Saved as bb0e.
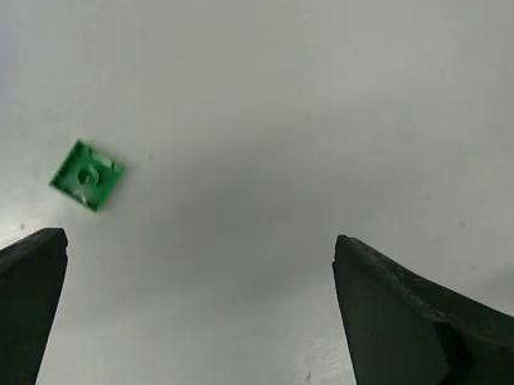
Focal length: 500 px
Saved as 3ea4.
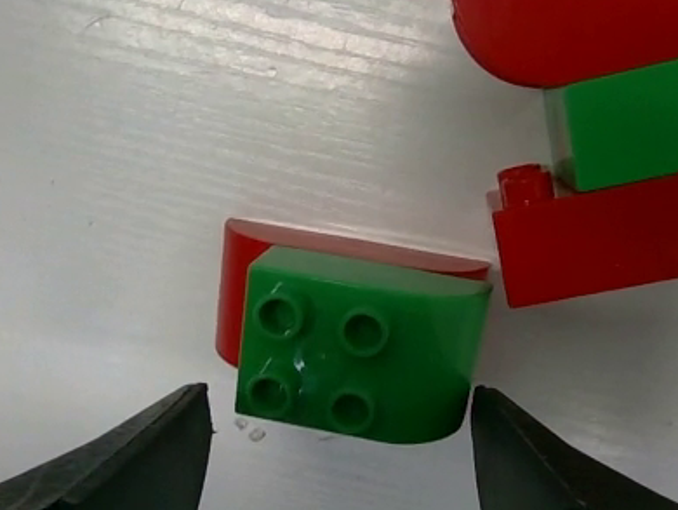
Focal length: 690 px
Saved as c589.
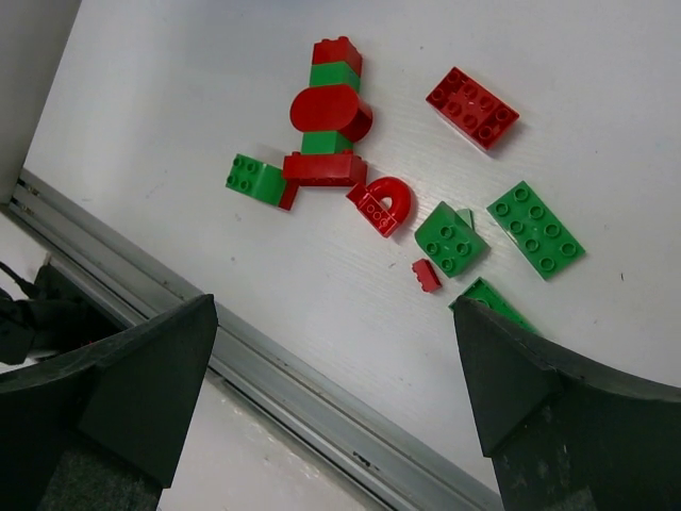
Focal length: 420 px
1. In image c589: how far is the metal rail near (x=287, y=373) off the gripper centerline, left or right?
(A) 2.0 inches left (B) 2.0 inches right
A
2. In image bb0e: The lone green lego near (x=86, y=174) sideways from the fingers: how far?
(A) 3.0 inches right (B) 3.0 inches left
B
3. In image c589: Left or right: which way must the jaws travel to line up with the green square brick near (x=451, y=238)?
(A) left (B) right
B
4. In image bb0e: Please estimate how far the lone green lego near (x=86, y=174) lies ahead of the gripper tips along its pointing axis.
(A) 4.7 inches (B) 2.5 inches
A
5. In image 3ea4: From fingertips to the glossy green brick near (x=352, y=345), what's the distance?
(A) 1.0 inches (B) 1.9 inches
A
